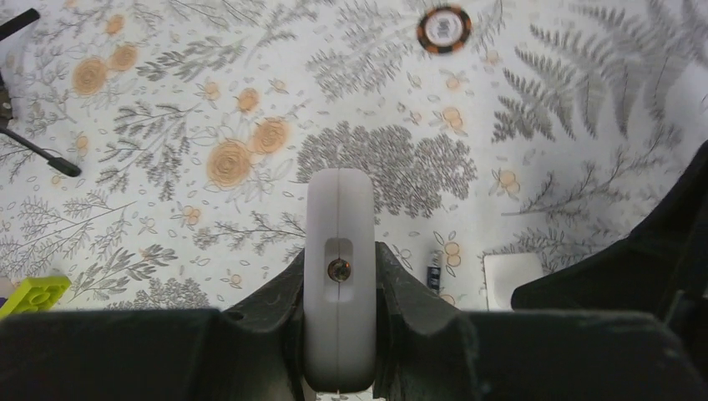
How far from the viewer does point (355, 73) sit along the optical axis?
0.280 m

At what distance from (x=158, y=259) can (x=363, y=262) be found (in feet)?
0.888

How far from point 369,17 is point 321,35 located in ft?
0.134

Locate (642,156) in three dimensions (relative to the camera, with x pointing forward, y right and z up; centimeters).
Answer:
(22.8, 18.4, 3.1)

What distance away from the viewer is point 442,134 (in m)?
0.258

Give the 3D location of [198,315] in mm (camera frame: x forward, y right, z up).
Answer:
(35, -16, -11)

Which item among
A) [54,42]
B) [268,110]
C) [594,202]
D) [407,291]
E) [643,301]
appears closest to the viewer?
[407,291]

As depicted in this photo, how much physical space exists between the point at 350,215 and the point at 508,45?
9.35 inches

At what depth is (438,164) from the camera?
0.837 feet

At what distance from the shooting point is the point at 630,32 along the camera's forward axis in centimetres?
24.1

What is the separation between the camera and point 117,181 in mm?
314

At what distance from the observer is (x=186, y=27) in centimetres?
32.3

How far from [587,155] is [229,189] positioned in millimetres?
261

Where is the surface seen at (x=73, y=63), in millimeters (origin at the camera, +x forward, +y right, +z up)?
(347, -276, 138)

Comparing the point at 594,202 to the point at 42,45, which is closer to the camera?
the point at 594,202

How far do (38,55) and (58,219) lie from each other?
17.5 centimetres

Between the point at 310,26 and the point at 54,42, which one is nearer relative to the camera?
the point at 310,26

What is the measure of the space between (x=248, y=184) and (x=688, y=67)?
314mm

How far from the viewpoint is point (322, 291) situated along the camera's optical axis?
79mm

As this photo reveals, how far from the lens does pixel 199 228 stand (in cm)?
28.9

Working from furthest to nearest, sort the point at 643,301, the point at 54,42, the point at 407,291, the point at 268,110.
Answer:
the point at 54,42, the point at 268,110, the point at 643,301, the point at 407,291

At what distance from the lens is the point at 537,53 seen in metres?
0.252

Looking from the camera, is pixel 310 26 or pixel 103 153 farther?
pixel 103 153
